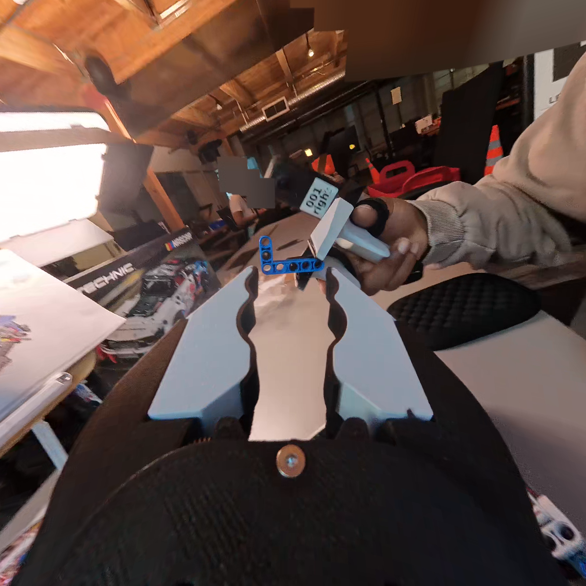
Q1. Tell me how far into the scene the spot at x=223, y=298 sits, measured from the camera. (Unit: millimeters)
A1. 105

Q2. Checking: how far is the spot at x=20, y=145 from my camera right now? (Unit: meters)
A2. 0.310

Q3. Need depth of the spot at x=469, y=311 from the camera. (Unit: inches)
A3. 13.0

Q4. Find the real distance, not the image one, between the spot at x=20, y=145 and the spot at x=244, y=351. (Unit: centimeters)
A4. 45.0

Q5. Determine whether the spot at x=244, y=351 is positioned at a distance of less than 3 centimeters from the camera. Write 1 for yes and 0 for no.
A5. 0

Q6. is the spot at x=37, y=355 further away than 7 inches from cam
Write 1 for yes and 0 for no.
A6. 1

